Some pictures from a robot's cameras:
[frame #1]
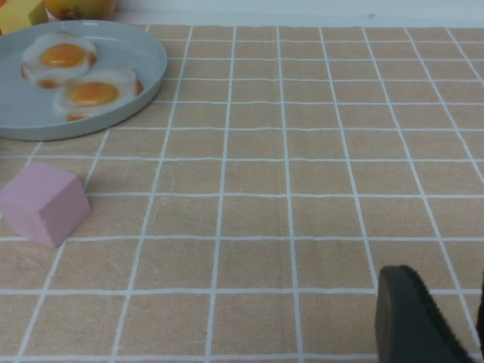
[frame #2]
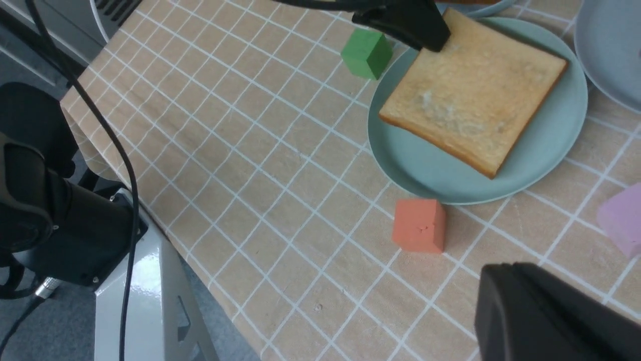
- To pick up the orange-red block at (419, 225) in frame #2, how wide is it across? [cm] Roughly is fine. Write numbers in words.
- Four centimetres
